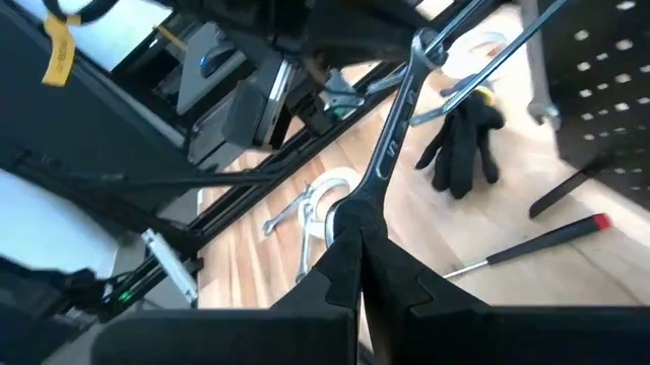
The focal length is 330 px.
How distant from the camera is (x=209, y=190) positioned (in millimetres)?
769

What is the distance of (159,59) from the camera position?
2782 millimetres

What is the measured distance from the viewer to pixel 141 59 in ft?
8.713

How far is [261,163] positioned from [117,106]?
2.262m

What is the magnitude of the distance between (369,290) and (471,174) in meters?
0.331

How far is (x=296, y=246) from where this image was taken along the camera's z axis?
0.513m

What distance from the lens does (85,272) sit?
2.201 ft

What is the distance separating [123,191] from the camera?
53.9 centimetres

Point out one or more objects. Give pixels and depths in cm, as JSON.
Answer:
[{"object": "black glove", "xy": [462, 142], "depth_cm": 38.3}]

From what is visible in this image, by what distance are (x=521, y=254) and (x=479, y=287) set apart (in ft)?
0.170

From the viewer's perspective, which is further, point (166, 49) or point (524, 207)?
point (166, 49)

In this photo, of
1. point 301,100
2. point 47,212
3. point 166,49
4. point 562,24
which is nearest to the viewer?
point 562,24

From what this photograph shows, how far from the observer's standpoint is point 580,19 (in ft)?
0.657

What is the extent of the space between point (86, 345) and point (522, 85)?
295.5 cm

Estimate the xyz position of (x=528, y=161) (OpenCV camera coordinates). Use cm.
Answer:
(22.5, -2.4, 37.3)

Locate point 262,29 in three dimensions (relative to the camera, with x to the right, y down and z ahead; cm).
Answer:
(-3.6, -8.1, 17.2)

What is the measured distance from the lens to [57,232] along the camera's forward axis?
2.404 metres

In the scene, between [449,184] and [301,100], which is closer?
[449,184]
